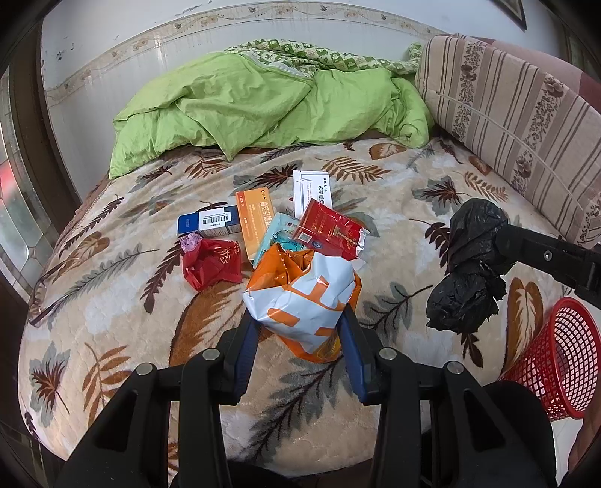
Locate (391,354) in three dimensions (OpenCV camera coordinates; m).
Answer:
(0.035, 0.039, 0.075)

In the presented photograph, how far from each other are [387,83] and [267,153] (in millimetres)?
492

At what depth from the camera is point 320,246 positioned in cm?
25.5

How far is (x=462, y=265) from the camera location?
0.119m

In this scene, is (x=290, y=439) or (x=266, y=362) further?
(x=266, y=362)

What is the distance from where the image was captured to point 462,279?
0.373 ft

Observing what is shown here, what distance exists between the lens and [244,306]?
0.768ft

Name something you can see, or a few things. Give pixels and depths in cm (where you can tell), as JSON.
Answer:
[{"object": "leaf-patterned beige blanket", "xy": [394, 195], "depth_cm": 38.9}, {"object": "red mesh basket", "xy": [560, 360]}, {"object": "red foil packet", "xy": [327, 231], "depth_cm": 26.1}]

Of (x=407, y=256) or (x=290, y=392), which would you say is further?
(x=407, y=256)

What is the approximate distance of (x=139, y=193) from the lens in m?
0.460

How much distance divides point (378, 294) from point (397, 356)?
0.172 meters

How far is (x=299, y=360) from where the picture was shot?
18.9 centimetres

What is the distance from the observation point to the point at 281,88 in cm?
54.9

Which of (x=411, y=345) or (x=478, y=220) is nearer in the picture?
(x=478, y=220)

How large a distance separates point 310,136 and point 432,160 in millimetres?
348

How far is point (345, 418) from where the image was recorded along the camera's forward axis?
0.154m

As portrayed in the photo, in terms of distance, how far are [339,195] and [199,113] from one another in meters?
0.431

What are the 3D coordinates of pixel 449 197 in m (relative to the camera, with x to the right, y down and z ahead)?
(0.299, -0.105, 0.382)
